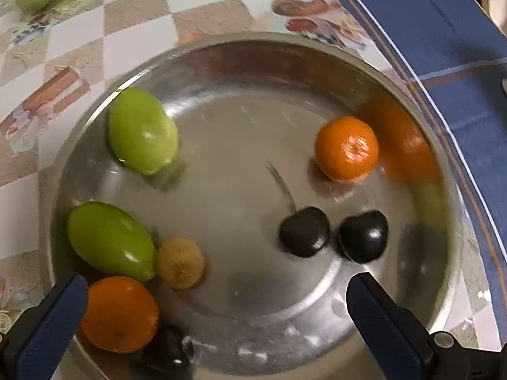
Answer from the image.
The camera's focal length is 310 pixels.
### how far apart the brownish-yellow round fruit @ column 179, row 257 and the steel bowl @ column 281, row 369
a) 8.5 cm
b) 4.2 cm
a

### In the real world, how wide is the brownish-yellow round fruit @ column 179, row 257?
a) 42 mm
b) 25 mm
b

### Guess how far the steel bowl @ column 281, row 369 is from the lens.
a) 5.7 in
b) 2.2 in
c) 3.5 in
a

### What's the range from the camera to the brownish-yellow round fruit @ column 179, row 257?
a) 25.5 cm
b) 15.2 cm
b

